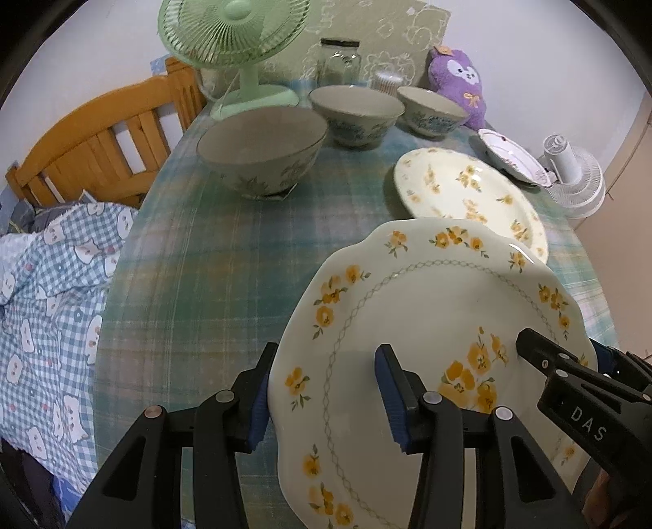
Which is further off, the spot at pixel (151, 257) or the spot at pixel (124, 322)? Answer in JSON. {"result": "spot at pixel (151, 257)"}
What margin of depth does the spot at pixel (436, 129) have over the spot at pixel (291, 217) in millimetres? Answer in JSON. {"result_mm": 74}
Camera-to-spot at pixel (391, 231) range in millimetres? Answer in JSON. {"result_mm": 137}
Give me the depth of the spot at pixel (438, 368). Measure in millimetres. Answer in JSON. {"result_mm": 125}
